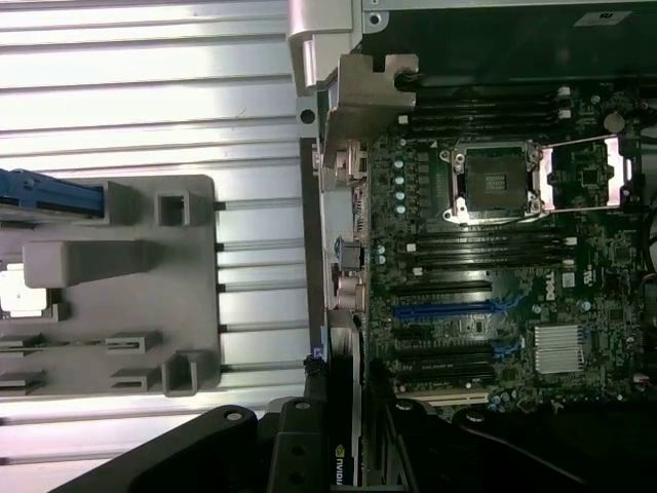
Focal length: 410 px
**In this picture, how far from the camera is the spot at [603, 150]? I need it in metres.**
Approx. 0.375 m

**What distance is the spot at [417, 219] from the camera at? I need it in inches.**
Approx. 14.8 in

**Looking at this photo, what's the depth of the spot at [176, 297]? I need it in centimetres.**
Approx. 38.9 cm

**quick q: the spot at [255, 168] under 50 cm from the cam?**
Yes

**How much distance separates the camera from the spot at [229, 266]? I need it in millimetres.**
Approx. 395 mm

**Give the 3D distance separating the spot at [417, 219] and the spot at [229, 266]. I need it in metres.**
Approx. 0.186 m

